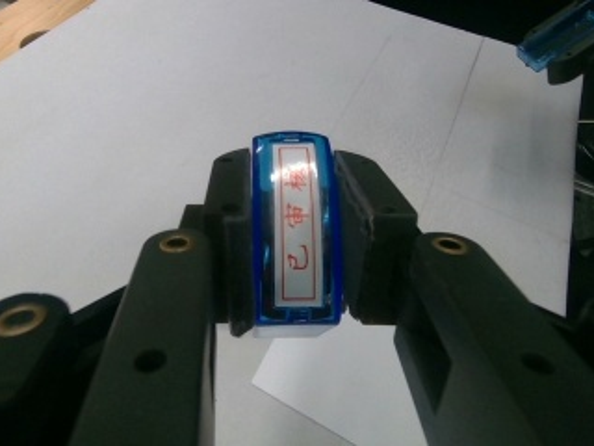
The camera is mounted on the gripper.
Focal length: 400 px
Question: Find the depth of the blue stamp @ (294,235). Report lengths in m. No need to be exact. Reply in plain English.
Answer: Roughly 0.10 m.

Question: distance from camera to pixel (323,378) (m)? No need to be exact. Reply in plain English.
Answer: About 0.23 m.

Question: Range to pixel (173,49) (m)? No need to be exact. Reply in plain English.
Answer: Maybe 0.39 m.

Question: Distance of pixel (245,402) from the lens (m)? No need to be exact. Reply in plain English.
Answer: Close to 0.22 m.

Question: I'm wondering how far pixel (323,378) is from the blue stamp @ (294,235). Report lengths in m. No need to be exact. Reply in plain English.
Answer: I get 0.16 m.

Question: What distance is there between pixel (303,101) and pixel (173,49) (m)? No need to be exact. Reply in plain English.
Answer: The distance is about 0.14 m.

Question: How far does the camera sit from pixel (166,39) (m)? No need to be exact. Reply in plain English.
Answer: Approximately 0.40 m.

